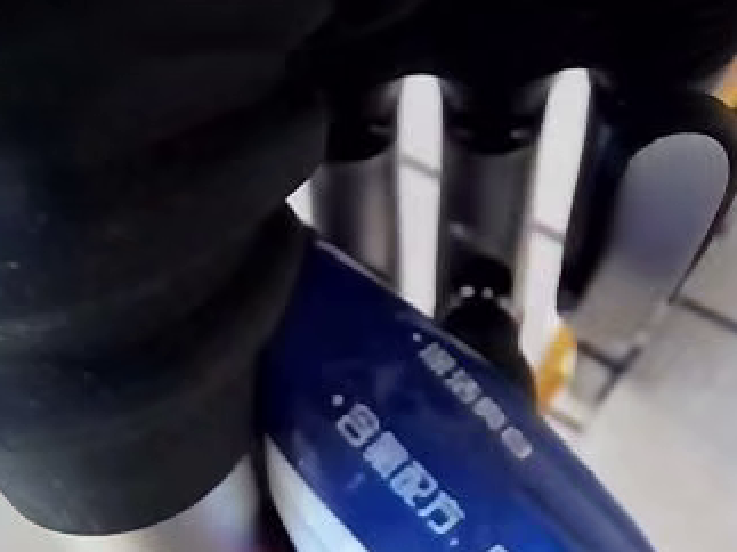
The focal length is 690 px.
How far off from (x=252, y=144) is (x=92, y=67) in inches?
0.64

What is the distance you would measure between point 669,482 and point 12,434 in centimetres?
62.9

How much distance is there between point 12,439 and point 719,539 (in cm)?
67.3

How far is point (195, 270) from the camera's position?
0.07 meters

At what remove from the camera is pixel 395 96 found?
114 millimetres

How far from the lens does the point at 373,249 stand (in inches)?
5.38

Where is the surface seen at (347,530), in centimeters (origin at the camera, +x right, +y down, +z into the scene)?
(-0.3, 3.4, 8.8)

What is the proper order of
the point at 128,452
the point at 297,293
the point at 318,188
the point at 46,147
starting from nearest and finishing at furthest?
the point at 46,147 < the point at 128,452 < the point at 297,293 < the point at 318,188

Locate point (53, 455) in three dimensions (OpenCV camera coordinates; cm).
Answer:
(-3.3, 1.9, 7.2)

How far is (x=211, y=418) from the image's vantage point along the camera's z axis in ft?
0.26

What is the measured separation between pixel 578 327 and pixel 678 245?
26 millimetres

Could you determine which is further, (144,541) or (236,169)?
(144,541)

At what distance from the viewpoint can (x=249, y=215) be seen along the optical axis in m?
0.07

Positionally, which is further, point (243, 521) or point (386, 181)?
point (386, 181)

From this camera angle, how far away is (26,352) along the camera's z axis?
0.07 metres

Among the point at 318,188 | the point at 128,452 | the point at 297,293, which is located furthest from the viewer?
the point at 318,188

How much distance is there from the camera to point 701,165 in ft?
0.32

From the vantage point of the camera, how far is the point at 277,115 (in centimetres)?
6.5

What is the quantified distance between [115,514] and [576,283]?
0.08 m

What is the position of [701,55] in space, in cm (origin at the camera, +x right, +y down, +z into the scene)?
(4.1, -2.7, 8.6)

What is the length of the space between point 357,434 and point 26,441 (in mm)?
39

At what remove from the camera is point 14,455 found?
2.87 inches

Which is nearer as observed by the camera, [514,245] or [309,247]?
[309,247]
